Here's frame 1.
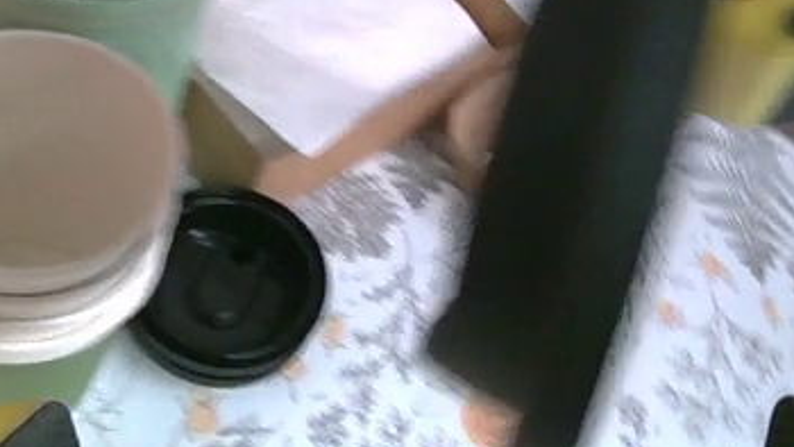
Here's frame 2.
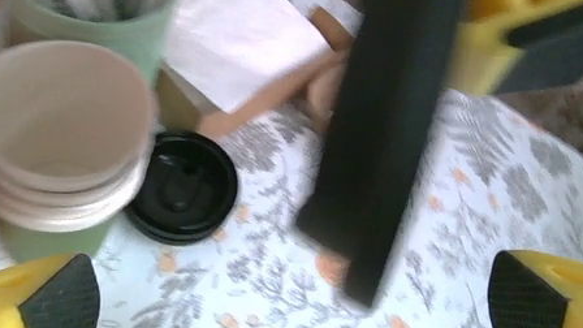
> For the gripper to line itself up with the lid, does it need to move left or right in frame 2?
left
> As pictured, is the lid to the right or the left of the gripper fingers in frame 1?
left
